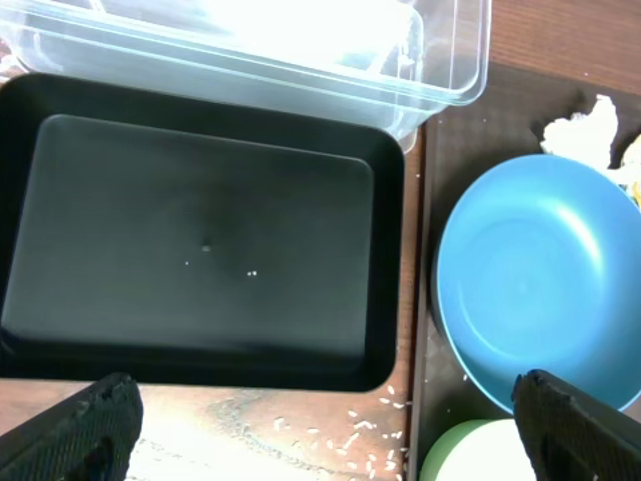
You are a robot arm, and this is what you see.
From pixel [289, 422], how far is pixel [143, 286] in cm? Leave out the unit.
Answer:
14.0
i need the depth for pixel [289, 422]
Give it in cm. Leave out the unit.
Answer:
30.9
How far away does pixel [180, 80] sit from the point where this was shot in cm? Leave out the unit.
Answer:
28.6
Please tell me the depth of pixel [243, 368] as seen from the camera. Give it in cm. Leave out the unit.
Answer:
30.6
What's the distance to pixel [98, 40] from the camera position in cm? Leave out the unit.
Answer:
25.2
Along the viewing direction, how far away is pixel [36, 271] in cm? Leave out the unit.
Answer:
28.8
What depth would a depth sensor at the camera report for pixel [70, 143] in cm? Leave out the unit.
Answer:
30.5
